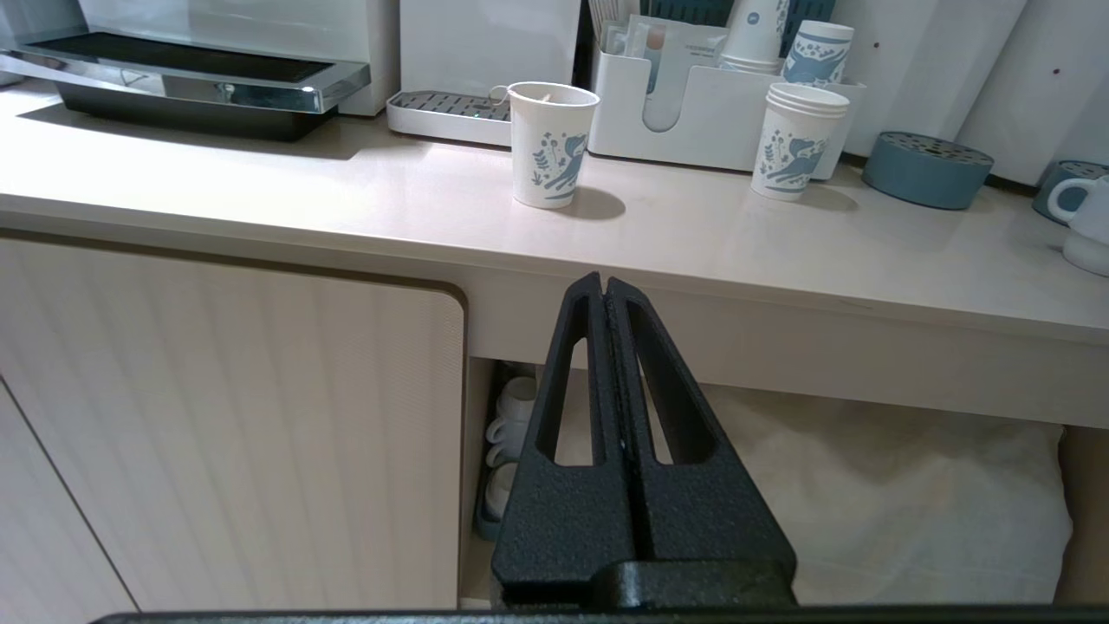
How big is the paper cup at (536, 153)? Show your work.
Physical size ~ 10.7 cm
Edge pixels: (524, 203), (554, 83)
Apparent size = sqrt((554 - 524)**2 + (203 - 83)**2) = 124 px
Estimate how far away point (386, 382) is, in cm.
47.4
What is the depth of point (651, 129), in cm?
59.5
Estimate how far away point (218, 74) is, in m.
0.52
